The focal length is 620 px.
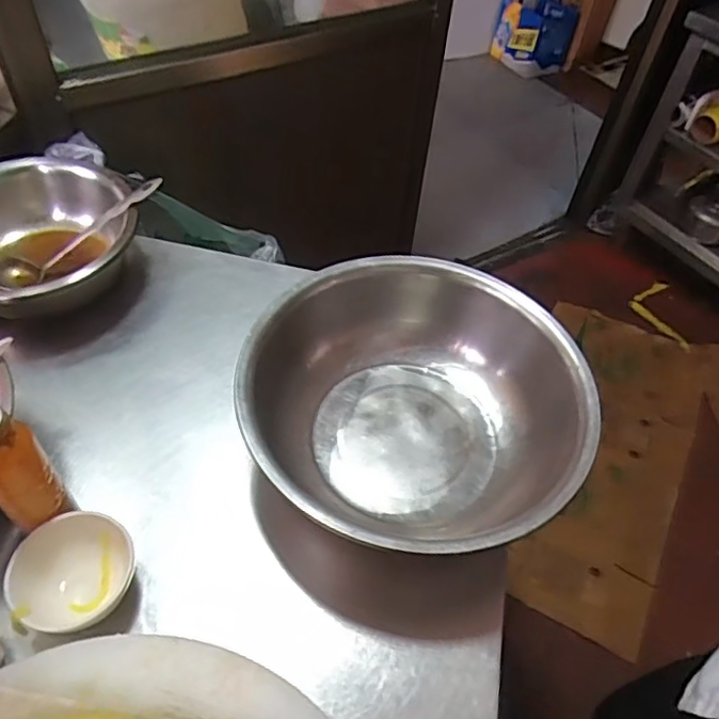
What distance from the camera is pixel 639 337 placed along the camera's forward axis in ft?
6.874

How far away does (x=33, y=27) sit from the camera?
90.4 cm

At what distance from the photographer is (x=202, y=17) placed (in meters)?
1.210

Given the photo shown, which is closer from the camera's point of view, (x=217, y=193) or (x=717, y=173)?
(x=217, y=193)

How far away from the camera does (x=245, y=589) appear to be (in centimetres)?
64.2

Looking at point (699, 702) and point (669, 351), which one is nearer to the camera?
point (699, 702)

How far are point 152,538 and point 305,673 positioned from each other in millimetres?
224

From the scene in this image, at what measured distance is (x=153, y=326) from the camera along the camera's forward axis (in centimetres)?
83.4

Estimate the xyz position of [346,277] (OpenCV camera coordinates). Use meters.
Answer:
(-0.017, -0.102, 0.769)

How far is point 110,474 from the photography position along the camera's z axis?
711 millimetres

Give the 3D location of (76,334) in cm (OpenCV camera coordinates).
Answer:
(-37.8, -3.3, 82.3)

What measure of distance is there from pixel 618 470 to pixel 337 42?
129.7 centimetres

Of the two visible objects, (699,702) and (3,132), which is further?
(3,132)

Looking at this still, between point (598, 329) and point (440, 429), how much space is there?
149.9 cm

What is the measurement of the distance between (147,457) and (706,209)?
2.006 meters

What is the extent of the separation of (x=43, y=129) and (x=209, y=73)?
0.363 meters

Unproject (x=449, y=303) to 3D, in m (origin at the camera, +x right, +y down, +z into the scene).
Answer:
(0.117, -0.072, 0.799)

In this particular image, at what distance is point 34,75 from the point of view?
3.128 feet

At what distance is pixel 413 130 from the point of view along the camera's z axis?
140.1 centimetres

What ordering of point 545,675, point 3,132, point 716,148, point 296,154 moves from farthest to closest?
point 716,148 → point 296,154 → point 545,675 → point 3,132

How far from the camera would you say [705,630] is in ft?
4.840

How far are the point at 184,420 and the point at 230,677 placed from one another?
0.314 metres

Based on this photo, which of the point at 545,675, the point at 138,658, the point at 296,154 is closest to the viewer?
the point at 138,658
